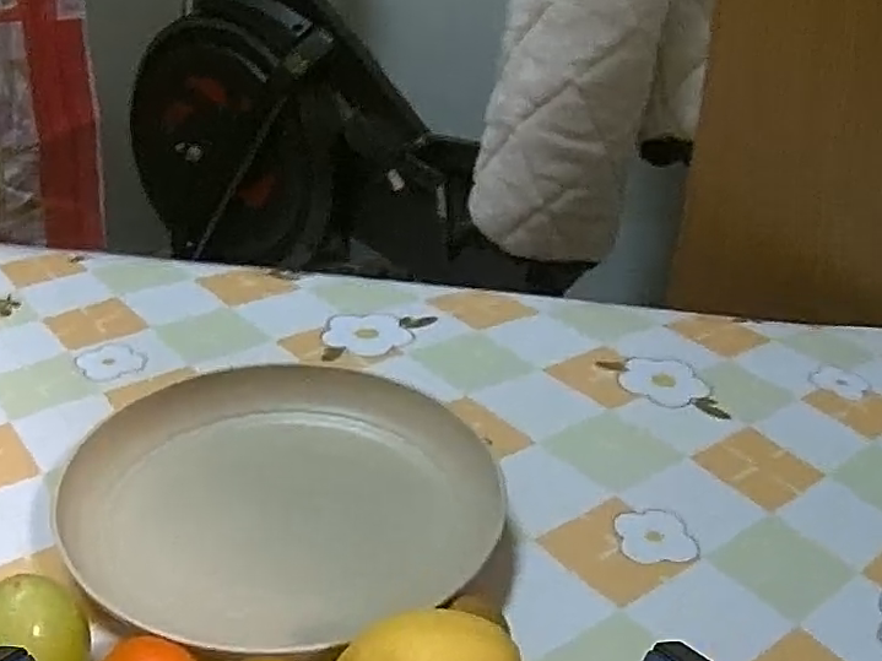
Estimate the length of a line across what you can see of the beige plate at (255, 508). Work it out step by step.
Real size ≈ 19.6 cm
Edges: (54, 510), (504, 510)
Size in the image = 504 − 54 = 450 px
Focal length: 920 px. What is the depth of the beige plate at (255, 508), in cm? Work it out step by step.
Depth = focal length × real size ÷ size in the image = 920 × 19.6 ÷ 450 = 40.1 cm
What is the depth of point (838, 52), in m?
0.563
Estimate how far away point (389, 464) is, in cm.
43.9
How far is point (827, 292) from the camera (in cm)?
66.1
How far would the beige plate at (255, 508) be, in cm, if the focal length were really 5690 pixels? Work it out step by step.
Depth = focal length × real size ÷ size in the image = 5690 × 19.6 ÷ 450 = 247.8 cm
